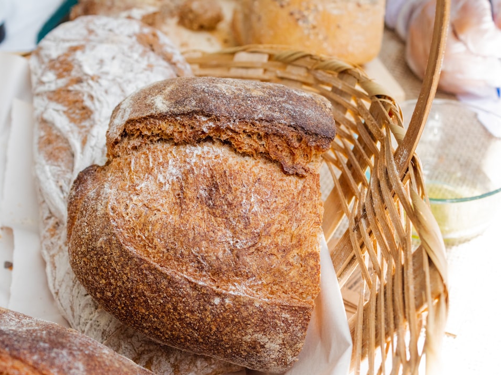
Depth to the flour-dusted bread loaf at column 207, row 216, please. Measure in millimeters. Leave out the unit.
469
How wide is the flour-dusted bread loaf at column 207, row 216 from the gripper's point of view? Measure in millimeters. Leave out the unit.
156
